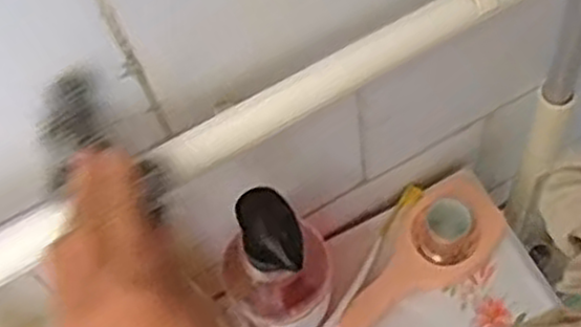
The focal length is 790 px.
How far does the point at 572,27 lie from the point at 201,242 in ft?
0.982

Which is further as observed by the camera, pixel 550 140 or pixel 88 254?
pixel 550 140

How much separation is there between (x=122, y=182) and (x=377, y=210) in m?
0.367

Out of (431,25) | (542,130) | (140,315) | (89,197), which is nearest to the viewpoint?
(140,315)

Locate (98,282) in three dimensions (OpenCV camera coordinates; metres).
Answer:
(-0.084, 0.052, 0.362)

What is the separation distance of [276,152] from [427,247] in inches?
7.51

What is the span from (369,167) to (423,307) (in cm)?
13.4

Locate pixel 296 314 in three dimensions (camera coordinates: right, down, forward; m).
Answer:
(0.005, 0.108, 0.577)

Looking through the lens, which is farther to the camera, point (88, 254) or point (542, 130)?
point (542, 130)

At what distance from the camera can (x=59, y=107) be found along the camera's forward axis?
408mm

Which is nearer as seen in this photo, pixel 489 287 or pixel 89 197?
pixel 89 197

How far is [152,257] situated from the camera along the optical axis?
0.379 metres

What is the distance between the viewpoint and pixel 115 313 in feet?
1.160

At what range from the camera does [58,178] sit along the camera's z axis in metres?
0.421

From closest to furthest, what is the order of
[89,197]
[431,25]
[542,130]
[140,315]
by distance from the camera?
[140,315]
[89,197]
[431,25]
[542,130]

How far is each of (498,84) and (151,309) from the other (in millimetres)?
407

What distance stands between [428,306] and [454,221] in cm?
7.7

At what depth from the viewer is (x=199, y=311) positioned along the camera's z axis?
389 mm

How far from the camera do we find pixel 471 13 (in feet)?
1.524

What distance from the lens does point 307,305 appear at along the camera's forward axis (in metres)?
0.584

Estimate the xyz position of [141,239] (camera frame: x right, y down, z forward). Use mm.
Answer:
(-69, 35, 379)

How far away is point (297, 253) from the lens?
18.97 inches

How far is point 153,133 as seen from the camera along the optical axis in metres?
0.479
